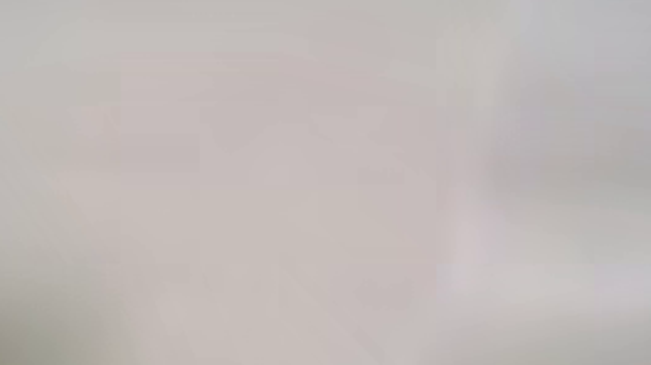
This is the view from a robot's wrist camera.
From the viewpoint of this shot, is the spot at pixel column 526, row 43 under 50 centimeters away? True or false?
true
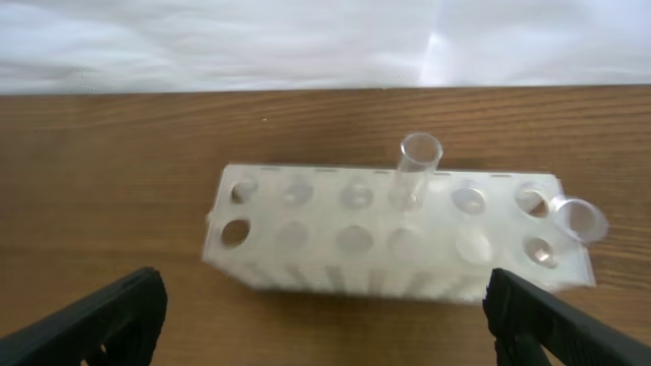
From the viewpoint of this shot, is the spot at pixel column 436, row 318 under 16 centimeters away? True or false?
false
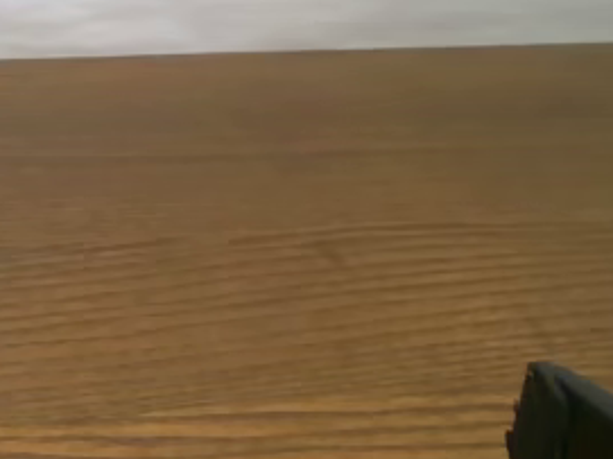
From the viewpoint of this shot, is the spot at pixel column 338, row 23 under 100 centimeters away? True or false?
true
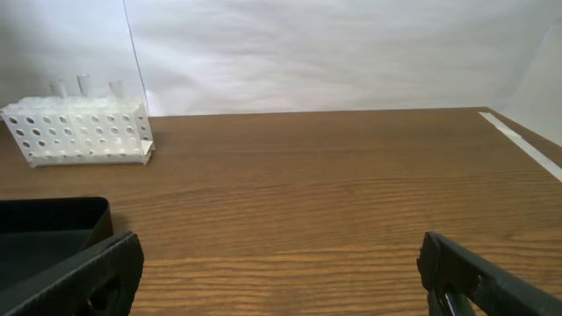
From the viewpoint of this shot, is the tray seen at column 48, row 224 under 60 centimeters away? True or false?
true
